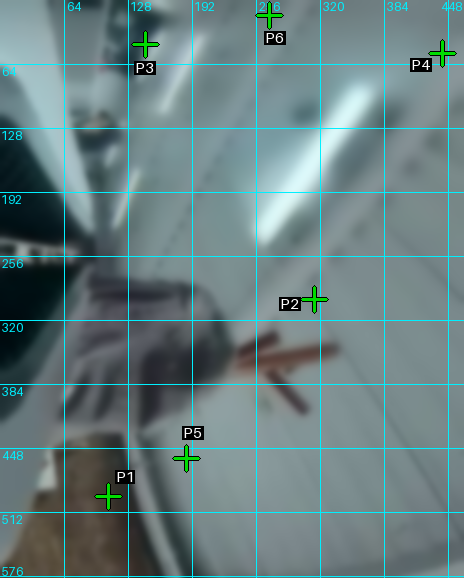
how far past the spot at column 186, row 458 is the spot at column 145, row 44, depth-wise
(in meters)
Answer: About 1.74 metres
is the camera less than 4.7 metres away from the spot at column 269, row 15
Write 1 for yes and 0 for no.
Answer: 1
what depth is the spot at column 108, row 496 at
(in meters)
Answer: About 2.93 metres
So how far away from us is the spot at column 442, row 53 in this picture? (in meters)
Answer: About 1.19 metres
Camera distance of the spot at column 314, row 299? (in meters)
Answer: About 1.95 metres
